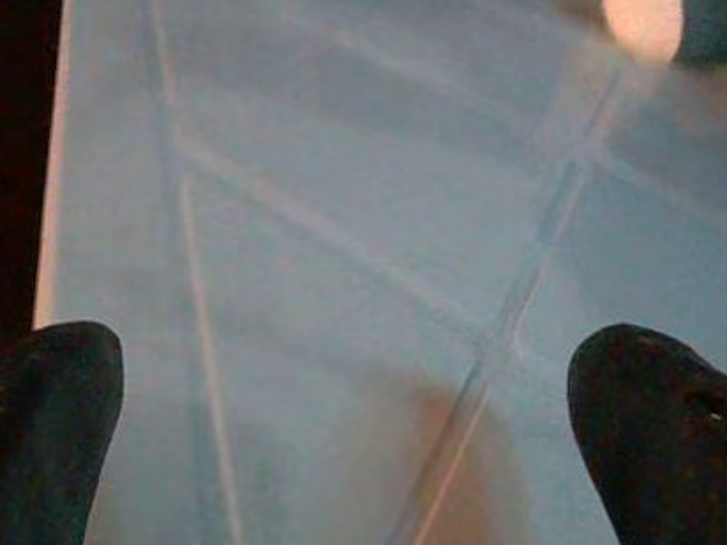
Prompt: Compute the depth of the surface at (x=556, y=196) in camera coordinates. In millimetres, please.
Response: 219 mm.

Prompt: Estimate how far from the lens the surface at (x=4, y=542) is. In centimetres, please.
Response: 6.2 cm.

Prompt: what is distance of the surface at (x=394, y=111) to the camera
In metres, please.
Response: 0.231 m.

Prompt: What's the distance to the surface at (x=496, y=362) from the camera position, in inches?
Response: 6.4 in.

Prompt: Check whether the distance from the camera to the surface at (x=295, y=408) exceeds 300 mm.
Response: No.

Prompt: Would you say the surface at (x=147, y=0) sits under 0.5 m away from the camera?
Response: Yes.

